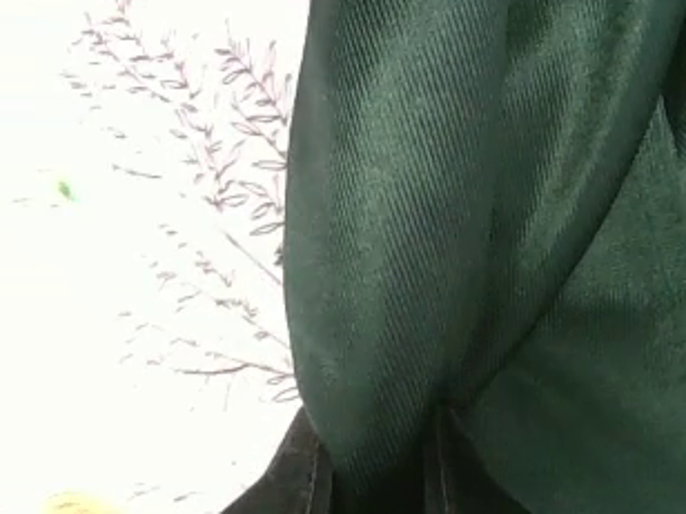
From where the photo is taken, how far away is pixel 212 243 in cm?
16.6

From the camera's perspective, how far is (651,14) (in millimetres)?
113

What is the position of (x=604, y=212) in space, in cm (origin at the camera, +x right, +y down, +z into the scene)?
(3.7, -0.6, 12.3)

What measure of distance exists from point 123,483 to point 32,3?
100mm

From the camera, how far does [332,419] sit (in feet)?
0.393

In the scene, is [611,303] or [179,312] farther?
[179,312]

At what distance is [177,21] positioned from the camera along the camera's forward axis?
0.520 feet

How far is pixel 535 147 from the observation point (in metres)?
0.122

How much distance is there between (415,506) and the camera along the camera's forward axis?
4.73 inches

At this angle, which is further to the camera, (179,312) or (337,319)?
(179,312)

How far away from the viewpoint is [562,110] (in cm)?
12.0

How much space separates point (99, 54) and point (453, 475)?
107mm

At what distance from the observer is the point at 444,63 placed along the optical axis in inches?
4.29

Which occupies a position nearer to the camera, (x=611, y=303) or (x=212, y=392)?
(x=611, y=303)

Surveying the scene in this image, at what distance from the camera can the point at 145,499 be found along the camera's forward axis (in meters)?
0.190

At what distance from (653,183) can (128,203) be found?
3.91 inches

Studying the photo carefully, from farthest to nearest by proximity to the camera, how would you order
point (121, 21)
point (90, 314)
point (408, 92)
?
1. point (90, 314)
2. point (121, 21)
3. point (408, 92)

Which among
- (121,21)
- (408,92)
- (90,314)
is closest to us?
(408,92)

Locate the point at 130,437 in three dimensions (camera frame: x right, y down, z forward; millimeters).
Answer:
(-45, 39, 187)

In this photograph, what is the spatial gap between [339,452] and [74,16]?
0.100 metres

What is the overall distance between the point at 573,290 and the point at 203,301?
7.3 cm

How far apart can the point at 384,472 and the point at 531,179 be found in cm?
4.6

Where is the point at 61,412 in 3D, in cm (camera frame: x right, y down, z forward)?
(-6.2, 3.5, 19.5)
